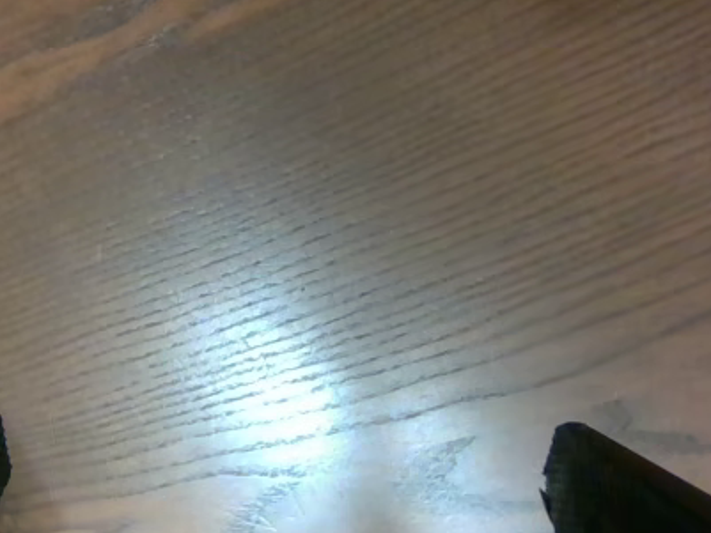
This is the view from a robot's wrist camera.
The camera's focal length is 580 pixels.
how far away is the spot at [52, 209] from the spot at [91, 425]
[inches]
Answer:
3.8 inches
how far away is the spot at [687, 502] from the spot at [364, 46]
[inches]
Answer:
6.1 inches
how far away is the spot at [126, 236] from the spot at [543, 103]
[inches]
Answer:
6.0 inches
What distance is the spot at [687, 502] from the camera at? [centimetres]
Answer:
7.3 centimetres
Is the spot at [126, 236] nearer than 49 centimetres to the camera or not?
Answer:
yep
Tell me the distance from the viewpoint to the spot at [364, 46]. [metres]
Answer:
0.188 metres
